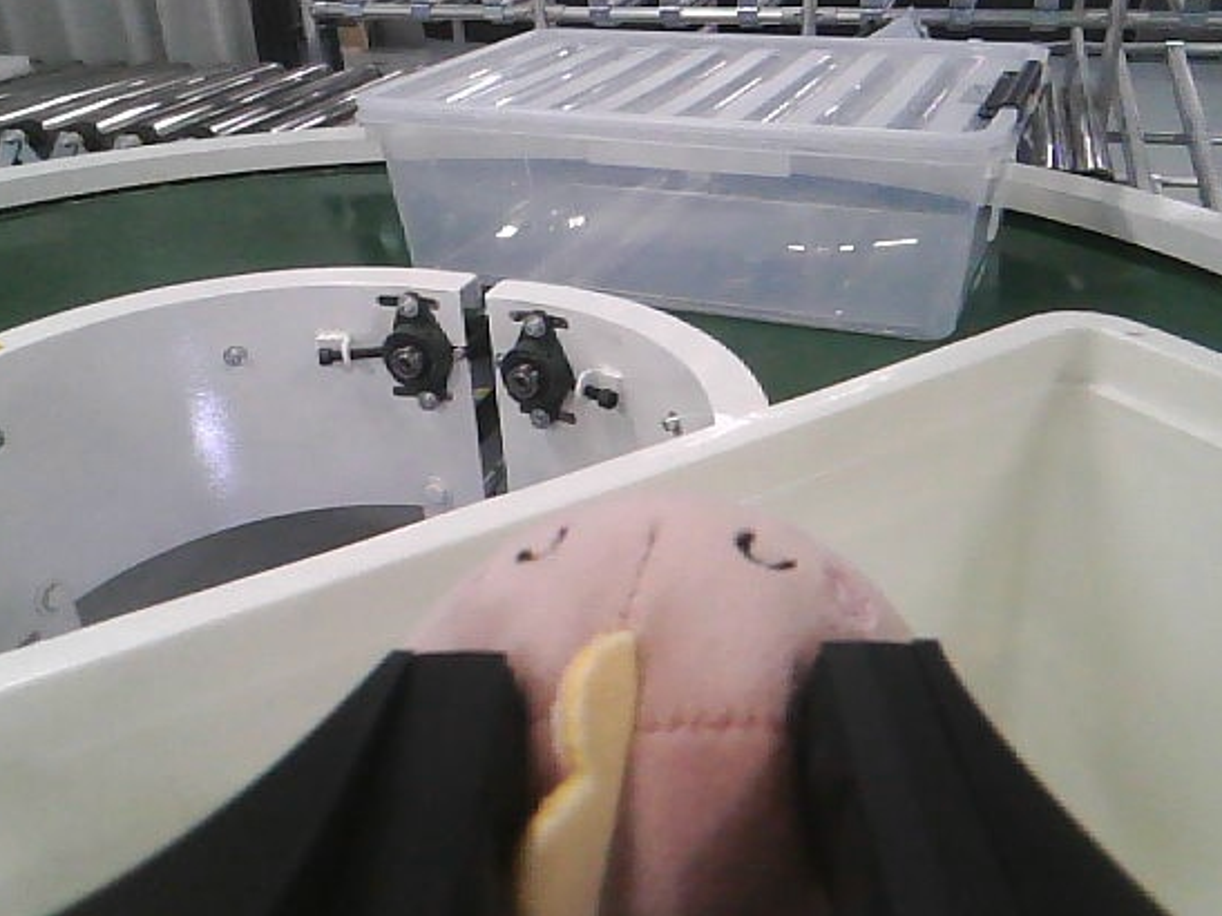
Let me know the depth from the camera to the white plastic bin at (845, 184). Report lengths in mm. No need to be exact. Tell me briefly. That's 862mm.
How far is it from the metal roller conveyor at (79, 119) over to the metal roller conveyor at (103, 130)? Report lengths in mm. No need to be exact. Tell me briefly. Just about 93mm.
